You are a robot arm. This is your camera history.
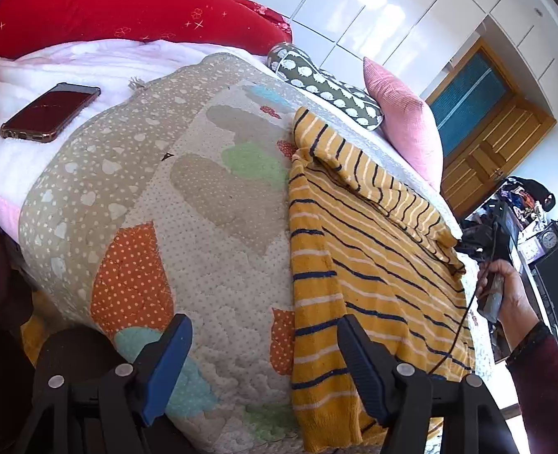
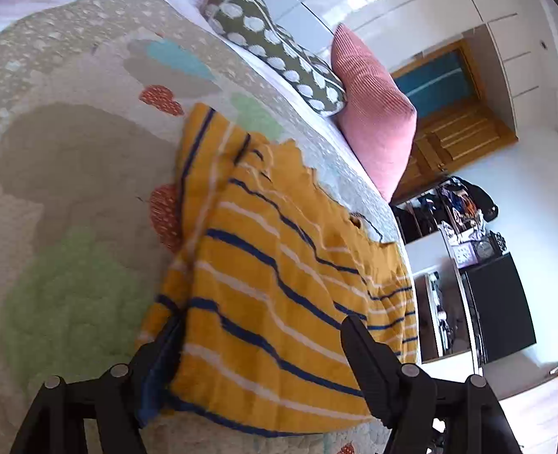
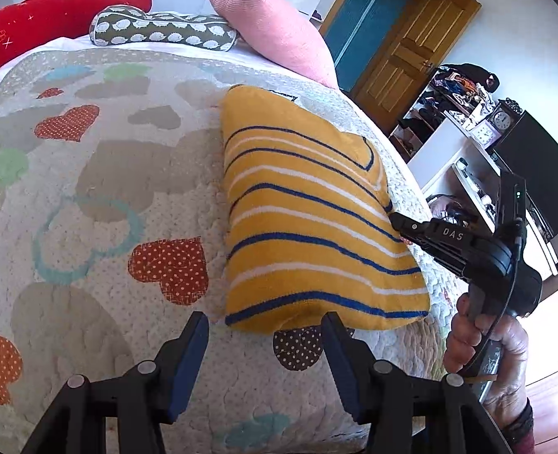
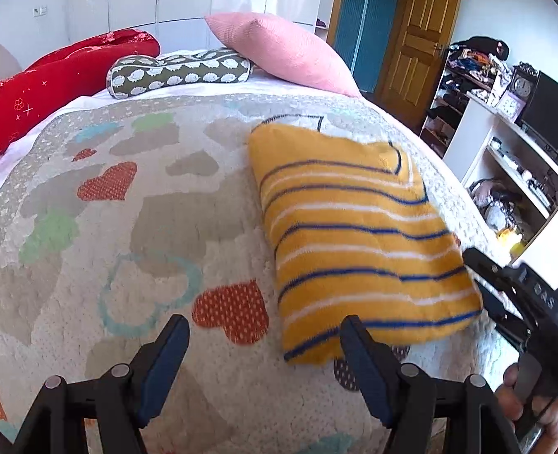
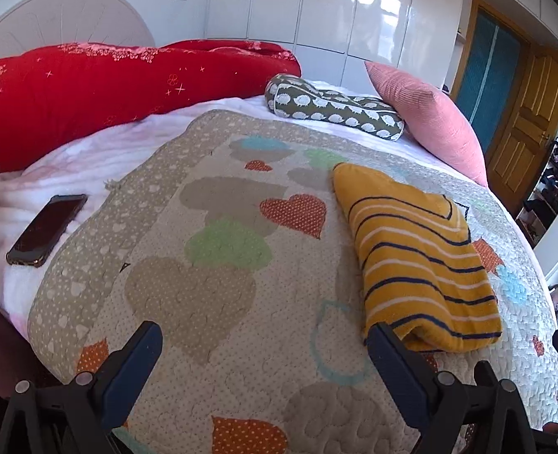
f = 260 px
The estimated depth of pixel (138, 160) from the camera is 0.39 m.
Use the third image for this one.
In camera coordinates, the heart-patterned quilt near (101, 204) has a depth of 0.18 m.
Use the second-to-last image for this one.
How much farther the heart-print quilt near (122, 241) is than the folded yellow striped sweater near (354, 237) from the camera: 0.04 m.
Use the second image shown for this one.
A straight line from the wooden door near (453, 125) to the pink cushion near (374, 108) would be 2.81 m long.
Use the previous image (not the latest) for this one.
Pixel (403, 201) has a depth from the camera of 0.23 m.
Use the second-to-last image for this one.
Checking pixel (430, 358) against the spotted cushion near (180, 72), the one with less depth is pixel (430, 358).
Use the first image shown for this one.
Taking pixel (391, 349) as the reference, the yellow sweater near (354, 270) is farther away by 0.05 m.
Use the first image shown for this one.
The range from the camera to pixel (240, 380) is 0.17 m.
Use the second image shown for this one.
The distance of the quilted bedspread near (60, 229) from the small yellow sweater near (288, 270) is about 0.14 m.
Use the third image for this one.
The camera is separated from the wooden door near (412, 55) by 1.98 m.
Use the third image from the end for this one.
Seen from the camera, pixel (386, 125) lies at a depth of 2.40 m.
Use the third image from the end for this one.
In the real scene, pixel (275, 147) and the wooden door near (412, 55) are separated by 2.89 m, point to point.
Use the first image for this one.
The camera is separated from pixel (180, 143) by 0.25 m.
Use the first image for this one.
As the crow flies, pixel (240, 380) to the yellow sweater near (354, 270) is 0.15 m.
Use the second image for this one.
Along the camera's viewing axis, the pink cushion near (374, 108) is 0.48 m out.
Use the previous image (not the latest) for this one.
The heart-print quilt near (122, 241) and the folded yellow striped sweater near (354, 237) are 0.22 m apart.
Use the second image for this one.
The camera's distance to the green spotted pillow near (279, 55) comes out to 0.44 m.
